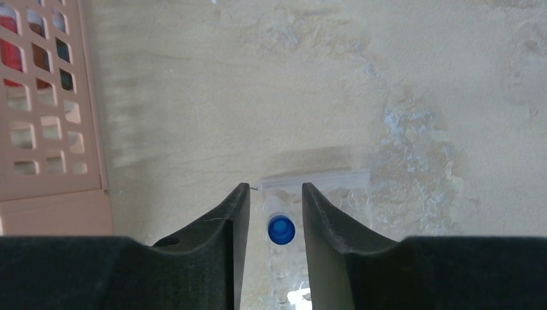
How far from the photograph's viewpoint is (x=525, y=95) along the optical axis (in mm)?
234

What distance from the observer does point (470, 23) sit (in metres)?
0.232

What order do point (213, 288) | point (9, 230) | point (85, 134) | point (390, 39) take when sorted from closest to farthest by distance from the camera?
point (213, 288), point (9, 230), point (85, 134), point (390, 39)

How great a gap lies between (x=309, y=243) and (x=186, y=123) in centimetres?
13.9

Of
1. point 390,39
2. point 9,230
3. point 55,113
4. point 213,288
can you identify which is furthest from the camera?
point 390,39

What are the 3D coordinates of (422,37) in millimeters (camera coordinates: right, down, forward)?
(118, -101, 229)

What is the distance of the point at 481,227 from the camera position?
0.227m

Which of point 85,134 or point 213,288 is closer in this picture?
point 213,288

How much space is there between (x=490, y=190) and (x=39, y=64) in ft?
1.092

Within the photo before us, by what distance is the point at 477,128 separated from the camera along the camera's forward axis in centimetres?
22.9

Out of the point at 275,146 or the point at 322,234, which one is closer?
the point at 322,234

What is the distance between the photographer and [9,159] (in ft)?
0.424

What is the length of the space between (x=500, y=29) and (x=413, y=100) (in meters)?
0.100

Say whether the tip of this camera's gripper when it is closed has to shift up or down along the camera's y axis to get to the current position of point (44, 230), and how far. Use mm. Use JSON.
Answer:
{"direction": "down", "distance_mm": 21}

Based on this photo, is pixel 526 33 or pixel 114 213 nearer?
pixel 114 213

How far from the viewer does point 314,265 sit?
10.6 cm

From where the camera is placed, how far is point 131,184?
0.208 m

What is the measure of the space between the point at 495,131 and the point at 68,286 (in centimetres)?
28.8

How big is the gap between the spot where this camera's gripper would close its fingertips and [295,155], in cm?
7.2

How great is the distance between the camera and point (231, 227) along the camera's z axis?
9.3cm

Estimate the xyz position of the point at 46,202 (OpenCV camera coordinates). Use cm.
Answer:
(-12.2, 2.2, 14.6)

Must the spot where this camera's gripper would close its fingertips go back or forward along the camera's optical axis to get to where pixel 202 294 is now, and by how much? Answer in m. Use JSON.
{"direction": "back", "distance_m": 0.088}

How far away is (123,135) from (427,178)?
24.0 cm

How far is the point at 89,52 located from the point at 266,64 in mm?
134

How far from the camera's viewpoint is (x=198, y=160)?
0.213 m

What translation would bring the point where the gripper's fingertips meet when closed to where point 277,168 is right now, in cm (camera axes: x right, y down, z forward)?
(0.0, -0.9, 6.7)

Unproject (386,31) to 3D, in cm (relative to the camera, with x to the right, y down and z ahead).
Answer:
(8.7, -10.5, 22.7)
